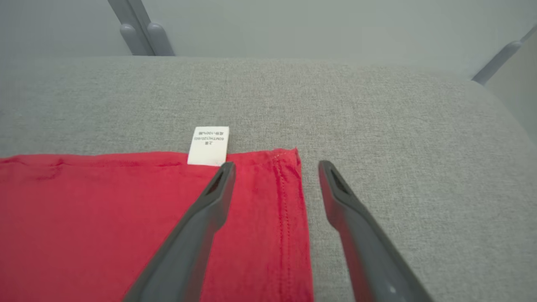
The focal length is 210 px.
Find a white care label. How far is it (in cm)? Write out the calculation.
Location: (208, 145)
Endpoints: (206, 165), (210, 126)
Size in pixels = sqrt((210 - 206)^2 + (165 - 126)^2) = 39 px
Physical size ≈ 3.0 cm
Distance from the camera = focal length * physical size / size in pixels = 210 * 3.0 / 39 = 16.2 cm
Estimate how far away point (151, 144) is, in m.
0.163
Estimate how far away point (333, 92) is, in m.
0.207
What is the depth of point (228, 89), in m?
0.202
